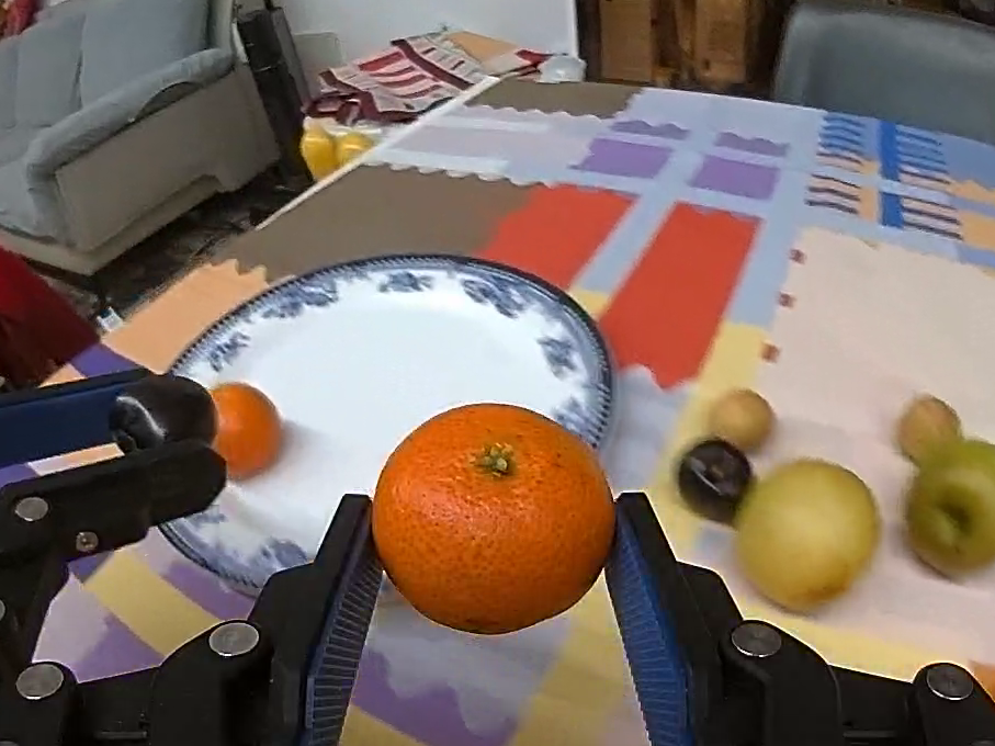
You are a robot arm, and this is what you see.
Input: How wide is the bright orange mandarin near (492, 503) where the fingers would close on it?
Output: 1.5 in
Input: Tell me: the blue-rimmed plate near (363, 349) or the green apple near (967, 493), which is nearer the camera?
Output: the green apple
